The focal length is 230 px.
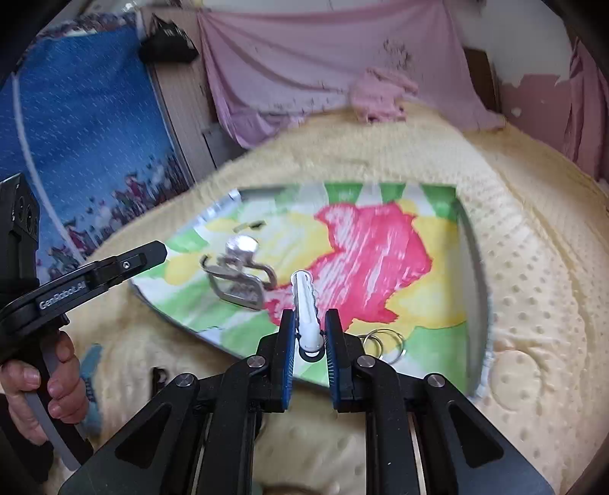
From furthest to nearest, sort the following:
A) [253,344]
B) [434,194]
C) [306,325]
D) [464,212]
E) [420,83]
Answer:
1. [420,83]
2. [434,194]
3. [464,212]
4. [253,344]
5. [306,325]

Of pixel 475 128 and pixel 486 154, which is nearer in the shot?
pixel 486 154

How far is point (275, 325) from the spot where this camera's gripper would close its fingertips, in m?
0.07

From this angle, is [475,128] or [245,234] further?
[475,128]

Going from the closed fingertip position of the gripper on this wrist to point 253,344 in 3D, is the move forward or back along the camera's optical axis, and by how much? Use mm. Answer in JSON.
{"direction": "forward", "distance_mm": 46}

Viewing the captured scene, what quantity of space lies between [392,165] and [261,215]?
10.75 inches

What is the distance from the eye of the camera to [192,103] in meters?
1.12

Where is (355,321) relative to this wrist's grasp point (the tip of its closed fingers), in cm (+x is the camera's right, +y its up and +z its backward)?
(3.8, -1.4, -4.6)

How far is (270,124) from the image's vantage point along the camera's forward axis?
111.6 cm

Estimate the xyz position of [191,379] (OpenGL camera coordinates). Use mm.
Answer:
(-38, -41, -64)

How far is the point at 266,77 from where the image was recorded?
1.11m

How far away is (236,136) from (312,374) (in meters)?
1.36

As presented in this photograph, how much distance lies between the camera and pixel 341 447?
0.329 feet

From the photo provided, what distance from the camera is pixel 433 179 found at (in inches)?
13.18

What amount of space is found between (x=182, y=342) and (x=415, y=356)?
0.19m

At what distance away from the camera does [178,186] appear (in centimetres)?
109.4

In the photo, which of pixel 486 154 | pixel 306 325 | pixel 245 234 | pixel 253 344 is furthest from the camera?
pixel 486 154

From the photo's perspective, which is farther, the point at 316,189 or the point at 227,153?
the point at 227,153

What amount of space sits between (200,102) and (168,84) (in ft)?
0.93

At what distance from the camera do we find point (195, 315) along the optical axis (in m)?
0.21

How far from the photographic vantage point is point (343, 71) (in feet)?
3.44

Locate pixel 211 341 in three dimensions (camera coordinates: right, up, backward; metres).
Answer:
(-0.066, -0.059, -0.146)

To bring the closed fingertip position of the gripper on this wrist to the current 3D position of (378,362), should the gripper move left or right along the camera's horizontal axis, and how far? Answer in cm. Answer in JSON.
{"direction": "right", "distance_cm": 2.5}

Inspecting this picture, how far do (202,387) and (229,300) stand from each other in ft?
0.51

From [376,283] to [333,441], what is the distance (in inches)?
5.40

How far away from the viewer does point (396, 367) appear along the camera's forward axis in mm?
137

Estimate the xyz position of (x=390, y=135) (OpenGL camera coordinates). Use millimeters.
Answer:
(258, 372, -614)
